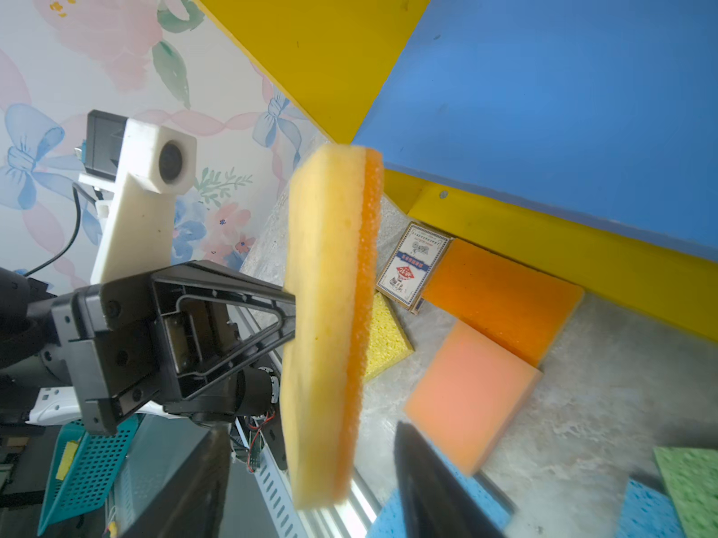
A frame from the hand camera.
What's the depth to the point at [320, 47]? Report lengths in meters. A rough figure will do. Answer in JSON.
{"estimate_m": 0.24}
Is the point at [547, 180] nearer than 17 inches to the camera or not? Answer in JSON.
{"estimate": true}
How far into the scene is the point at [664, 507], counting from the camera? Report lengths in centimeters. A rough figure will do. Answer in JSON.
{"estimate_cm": 22}
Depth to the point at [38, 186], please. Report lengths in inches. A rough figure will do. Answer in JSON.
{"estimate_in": 15}
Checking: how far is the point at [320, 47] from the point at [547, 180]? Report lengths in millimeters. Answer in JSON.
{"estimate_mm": 188}
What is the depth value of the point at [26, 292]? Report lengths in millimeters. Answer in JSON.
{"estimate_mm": 145}
